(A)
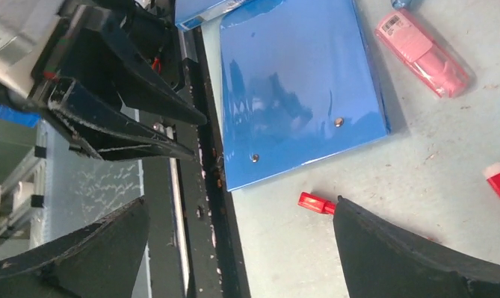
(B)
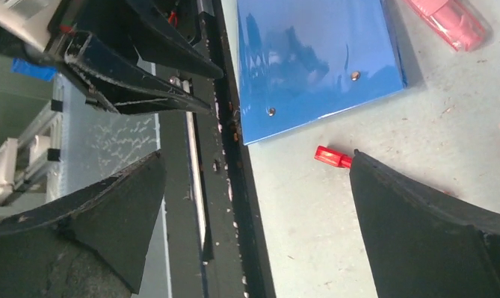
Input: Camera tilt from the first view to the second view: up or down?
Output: down
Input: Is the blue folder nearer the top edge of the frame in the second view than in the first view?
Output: yes
